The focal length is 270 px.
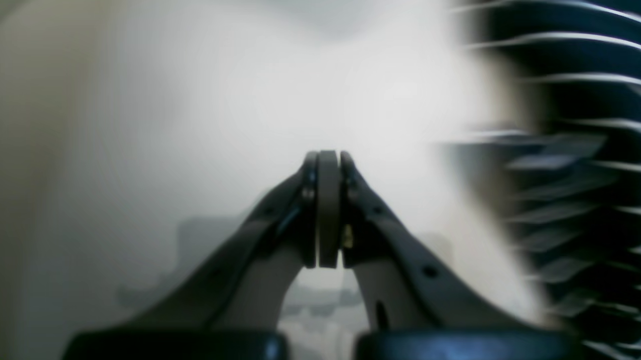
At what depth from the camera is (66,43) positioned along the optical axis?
0.199 metres

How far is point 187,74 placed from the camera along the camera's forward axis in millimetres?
202

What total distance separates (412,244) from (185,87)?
200 mm

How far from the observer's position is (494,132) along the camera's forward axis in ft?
0.671

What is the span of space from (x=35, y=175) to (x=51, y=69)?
0.079 meters

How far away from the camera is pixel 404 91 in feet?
0.672

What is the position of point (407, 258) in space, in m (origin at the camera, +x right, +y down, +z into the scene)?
(0.021, 0.019, 0.066)

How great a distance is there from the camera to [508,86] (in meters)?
0.203

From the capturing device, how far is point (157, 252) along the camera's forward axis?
0.212m

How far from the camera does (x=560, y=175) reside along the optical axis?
20.3cm

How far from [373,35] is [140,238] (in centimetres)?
23.3

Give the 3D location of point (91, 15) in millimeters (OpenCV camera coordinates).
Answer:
(-166, -119, 200)

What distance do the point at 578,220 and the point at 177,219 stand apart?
1.007ft

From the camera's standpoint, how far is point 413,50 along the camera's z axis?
0.664 ft

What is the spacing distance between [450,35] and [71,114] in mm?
285

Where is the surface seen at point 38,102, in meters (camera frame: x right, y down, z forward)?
(-0.206, -0.056, 0.201)

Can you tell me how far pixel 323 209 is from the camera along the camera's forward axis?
0.098m

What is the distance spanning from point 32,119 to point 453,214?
0.322 m
